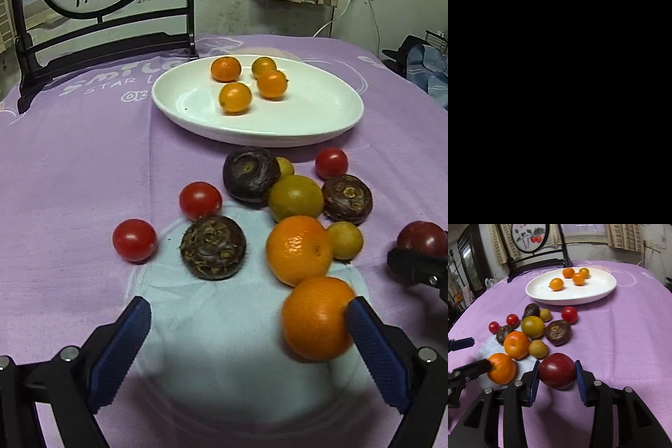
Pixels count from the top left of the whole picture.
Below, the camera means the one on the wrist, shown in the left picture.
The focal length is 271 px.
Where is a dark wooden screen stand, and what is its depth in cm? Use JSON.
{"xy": [115, 49], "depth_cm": 38.7}
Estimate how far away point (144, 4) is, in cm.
72.4
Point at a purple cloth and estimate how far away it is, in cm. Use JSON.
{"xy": [28, 192], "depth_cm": 20.3}
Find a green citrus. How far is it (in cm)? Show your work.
Pixel: (295, 197)
Endpoints: (267, 199), (322, 194)
Size in pixels = sqrt((322 - 267)^2 + (199 - 194)^2) = 55 px
Physical size ≈ 3.8 cm
Depth = focal length * physical size / size in pixels = 271 * 3.8 / 55 = 18.7 cm
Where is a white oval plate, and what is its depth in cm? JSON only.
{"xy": [314, 117], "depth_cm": 29.8}
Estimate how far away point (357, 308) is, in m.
0.102
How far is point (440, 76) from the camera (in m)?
0.769
